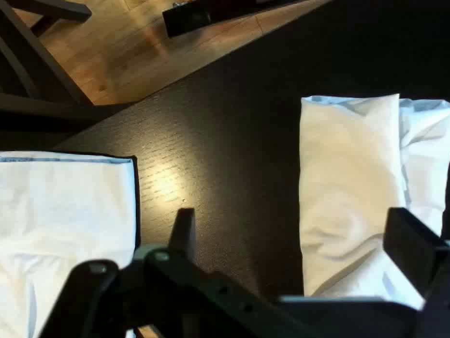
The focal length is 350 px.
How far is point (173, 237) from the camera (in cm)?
13.0
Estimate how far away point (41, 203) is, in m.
0.45
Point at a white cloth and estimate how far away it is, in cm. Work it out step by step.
Position in the image: (379, 141)
Edges: (299, 188), (444, 205)
Apparent span = √((444 - 299)² + (205 - 188)²) = 146 px
Physical span ≈ 15.8 cm
Distance from the camera = focal length · physical span / apparent span = 350 · 15.8 / 146 = 37.9 cm
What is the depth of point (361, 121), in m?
0.37
